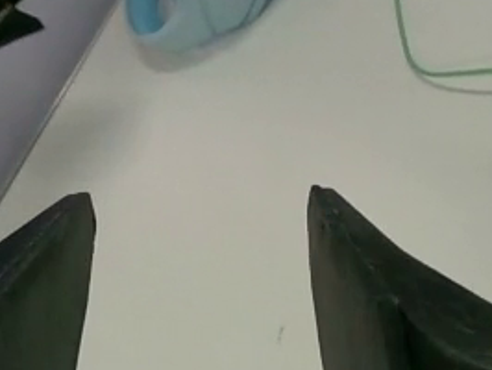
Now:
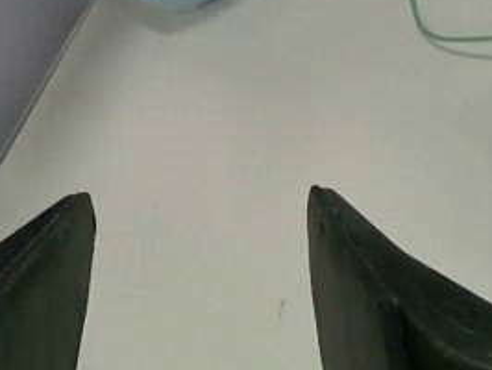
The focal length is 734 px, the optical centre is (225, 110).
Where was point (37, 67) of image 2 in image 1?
[39, 106]
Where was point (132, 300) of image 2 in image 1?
[132, 330]
